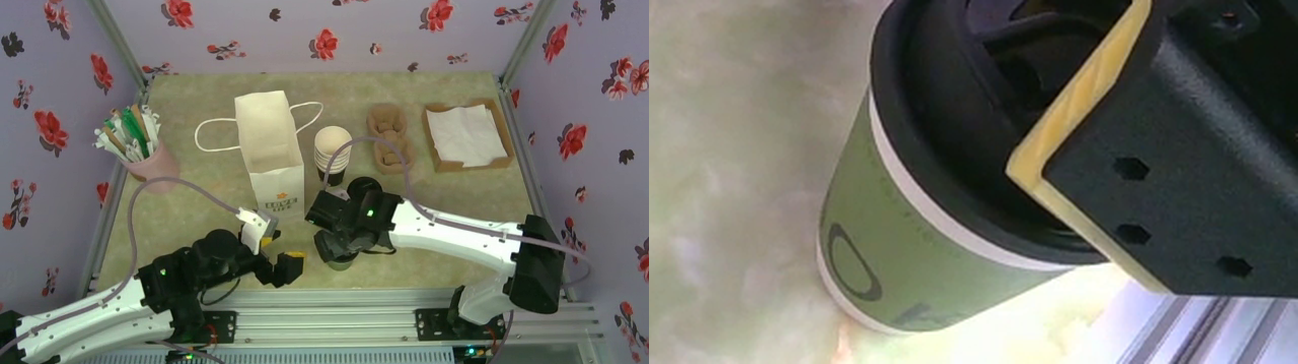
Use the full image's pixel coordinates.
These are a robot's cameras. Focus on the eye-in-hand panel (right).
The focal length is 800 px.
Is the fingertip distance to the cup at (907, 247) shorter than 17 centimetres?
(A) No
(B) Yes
B
